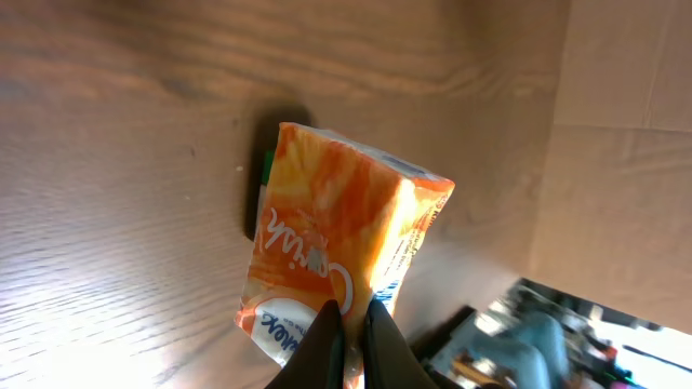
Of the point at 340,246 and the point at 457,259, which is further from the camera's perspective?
the point at 457,259

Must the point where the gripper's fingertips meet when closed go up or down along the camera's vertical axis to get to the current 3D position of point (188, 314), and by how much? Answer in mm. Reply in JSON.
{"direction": "down", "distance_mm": 57}

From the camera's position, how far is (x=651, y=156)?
0.705 m

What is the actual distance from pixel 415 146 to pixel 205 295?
0.288 meters

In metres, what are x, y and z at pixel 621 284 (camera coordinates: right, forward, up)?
(0.613, 0.781, -0.202)

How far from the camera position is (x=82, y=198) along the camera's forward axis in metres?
0.201

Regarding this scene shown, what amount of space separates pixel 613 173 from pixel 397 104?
639mm

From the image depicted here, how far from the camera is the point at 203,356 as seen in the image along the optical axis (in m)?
0.281

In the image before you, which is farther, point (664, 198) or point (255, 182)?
point (664, 198)

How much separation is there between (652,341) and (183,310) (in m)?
3.001

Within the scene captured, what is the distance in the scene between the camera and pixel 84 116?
0.194 m

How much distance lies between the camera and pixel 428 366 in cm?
52.9

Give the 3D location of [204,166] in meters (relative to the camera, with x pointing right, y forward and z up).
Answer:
(-0.102, 0.250, 0.020)

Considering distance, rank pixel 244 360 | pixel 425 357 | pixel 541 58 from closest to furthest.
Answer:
pixel 244 360, pixel 425 357, pixel 541 58

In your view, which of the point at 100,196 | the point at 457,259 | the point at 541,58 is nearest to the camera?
the point at 100,196

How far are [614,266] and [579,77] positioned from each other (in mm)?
432

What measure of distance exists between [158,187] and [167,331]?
0.108 metres

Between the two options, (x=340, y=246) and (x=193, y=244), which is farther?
(x=193, y=244)

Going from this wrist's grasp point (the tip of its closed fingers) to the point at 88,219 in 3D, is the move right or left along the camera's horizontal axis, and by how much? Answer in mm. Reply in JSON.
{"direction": "left", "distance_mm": 153}

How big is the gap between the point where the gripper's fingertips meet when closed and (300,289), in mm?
17

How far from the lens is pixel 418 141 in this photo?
438 mm

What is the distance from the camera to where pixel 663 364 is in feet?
7.004

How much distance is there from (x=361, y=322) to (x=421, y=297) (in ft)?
1.551

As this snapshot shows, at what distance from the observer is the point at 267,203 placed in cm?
11.1

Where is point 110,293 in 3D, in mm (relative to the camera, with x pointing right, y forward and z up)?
(-152, 222, -63)

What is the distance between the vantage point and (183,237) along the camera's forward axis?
0.248m

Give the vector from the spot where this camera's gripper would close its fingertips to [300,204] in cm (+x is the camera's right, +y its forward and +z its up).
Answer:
(-1.3, 0.7, 3.1)
